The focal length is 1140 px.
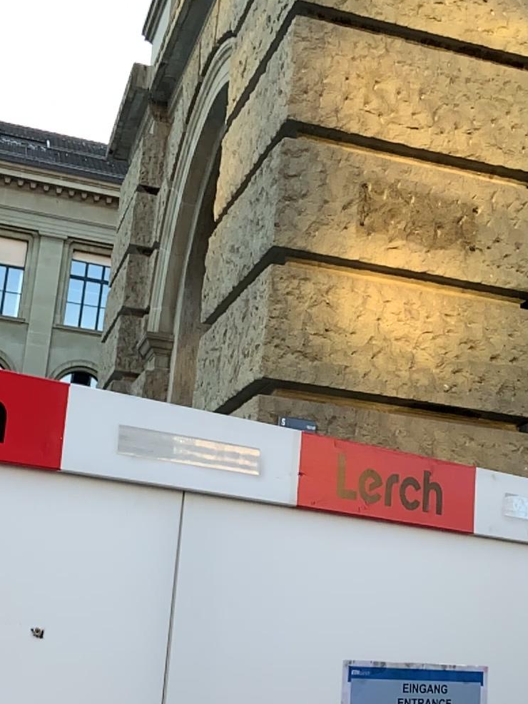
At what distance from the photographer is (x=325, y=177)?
440cm

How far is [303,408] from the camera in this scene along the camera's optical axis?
13.6 feet

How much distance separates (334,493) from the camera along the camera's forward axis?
222 centimetres

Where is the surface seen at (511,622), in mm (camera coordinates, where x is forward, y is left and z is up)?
(2512, -555, -605)

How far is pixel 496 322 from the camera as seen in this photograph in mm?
4421

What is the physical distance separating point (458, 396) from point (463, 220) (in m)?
0.71

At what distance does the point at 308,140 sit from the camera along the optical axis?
4455 millimetres

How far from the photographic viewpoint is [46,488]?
1.87 meters

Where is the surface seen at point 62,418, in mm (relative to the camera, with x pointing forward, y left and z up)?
(1876, 329, -109)

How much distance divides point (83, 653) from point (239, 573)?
341 millimetres

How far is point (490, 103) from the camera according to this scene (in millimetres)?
4625

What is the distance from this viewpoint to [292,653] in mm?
2131

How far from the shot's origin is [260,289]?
4.28 m

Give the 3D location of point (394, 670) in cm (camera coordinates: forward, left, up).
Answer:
(227, -26, -64)
